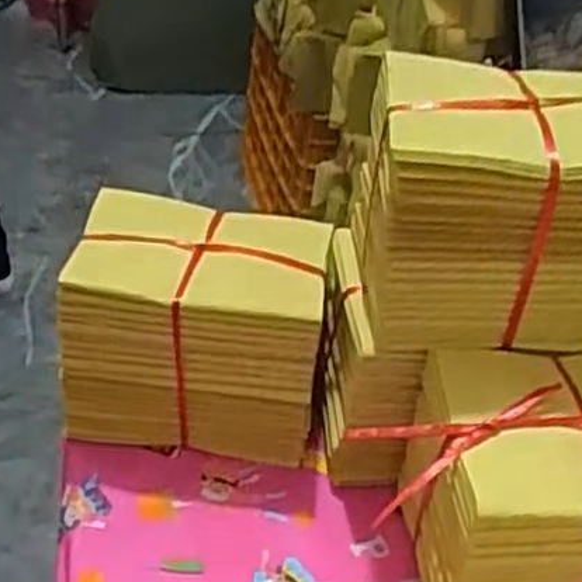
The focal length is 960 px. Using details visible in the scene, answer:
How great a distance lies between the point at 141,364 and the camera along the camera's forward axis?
608 mm

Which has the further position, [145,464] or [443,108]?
[145,464]

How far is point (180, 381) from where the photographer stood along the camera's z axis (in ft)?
2.021

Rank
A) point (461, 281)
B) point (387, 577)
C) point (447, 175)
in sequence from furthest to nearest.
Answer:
point (387, 577) → point (461, 281) → point (447, 175)

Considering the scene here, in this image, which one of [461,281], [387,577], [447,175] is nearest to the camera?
[447,175]

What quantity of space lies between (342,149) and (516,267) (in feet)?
4.188

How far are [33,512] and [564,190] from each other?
4.004 ft

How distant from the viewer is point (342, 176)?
1.868m

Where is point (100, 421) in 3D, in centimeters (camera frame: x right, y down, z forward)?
(-12.7, 8.7, 63.8)

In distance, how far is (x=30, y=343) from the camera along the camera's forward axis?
2.043 m

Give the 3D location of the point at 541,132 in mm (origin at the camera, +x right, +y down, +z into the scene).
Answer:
(140, -88, 536)

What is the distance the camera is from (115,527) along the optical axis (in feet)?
1.965

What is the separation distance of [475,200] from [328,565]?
0.811 feet

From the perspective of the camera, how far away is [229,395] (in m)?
0.619

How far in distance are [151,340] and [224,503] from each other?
118 mm

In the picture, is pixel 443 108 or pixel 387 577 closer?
pixel 443 108

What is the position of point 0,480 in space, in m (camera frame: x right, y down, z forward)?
(-0.474, 0.309, 1.569)

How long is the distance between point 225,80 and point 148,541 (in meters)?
2.155

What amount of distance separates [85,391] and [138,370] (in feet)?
0.140

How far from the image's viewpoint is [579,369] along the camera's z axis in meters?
0.575

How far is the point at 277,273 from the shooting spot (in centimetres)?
62.2

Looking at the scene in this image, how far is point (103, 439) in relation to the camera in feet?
2.128
